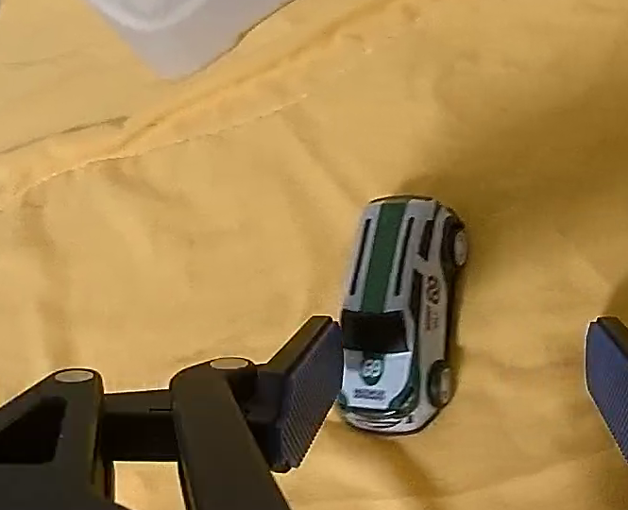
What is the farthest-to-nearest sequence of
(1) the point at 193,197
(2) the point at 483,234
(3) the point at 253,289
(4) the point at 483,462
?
(1) the point at 193,197 → (3) the point at 253,289 → (2) the point at 483,234 → (4) the point at 483,462

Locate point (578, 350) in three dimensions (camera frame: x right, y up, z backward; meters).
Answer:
(0.063, -0.024, -0.162)

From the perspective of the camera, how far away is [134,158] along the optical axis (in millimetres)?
263

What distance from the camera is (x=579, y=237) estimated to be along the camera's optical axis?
0.174 metres

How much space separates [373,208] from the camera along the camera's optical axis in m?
0.186

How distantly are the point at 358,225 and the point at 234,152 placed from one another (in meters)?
0.072

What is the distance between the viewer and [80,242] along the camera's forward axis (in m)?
0.256

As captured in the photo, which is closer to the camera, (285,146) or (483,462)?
(483,462)

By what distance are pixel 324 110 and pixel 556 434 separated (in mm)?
131

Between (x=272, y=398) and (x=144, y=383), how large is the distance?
11.4 centimetres

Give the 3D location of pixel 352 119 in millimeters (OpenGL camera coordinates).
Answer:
(12, 44, -225)

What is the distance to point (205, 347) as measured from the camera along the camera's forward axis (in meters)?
0.212

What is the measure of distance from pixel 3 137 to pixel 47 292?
0.355ft

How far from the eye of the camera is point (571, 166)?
18.4 centimetres

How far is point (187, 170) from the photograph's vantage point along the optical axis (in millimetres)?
248

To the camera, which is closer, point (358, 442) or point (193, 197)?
point (358, 442)

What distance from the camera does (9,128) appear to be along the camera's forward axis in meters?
0.319

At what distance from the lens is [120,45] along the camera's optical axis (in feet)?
1.010

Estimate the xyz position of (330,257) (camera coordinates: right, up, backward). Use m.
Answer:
(0.005, -0.001, -0.206)

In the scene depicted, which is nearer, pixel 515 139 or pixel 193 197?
pixel 515 139

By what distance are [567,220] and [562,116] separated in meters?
0.035

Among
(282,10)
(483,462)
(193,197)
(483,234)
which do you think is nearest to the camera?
(483,462)

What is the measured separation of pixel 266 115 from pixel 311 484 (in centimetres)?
12.7
